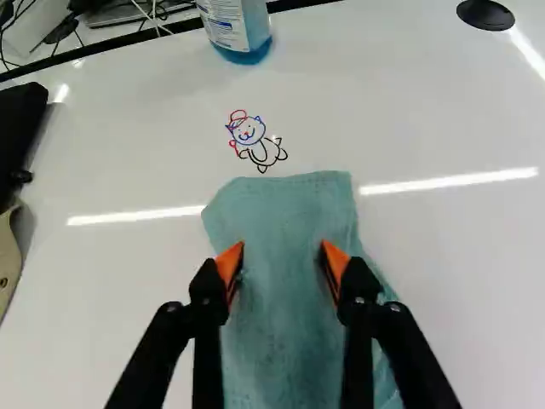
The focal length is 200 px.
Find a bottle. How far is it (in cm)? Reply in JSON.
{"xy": [243, 29], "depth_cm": 27.4}
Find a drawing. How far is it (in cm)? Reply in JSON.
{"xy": [255, 143], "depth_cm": 26.9}
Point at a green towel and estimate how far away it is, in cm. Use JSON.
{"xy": [282, 297], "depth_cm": 17.6}
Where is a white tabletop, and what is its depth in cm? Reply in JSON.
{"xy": [451, 273], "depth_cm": 18.9}
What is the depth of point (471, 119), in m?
0.245
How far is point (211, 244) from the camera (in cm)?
22.7
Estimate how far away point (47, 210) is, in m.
0.269
